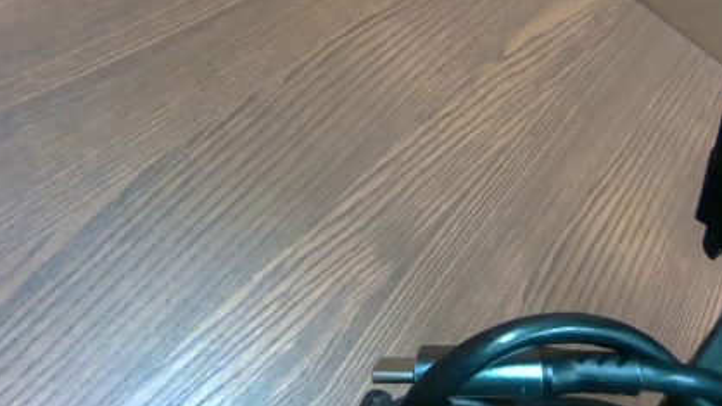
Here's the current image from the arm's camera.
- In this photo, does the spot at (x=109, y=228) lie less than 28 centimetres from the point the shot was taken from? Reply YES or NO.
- NO
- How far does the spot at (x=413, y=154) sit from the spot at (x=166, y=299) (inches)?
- 9 inches or so.
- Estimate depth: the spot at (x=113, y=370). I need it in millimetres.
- It's 365 millimetres away.
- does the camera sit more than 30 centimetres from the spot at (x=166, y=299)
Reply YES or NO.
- YES
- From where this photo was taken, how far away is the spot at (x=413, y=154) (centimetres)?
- I'd say 50 centimetres.
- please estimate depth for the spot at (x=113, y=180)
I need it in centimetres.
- The camera is 43 centimetres from the spot at (x=113, y=180).
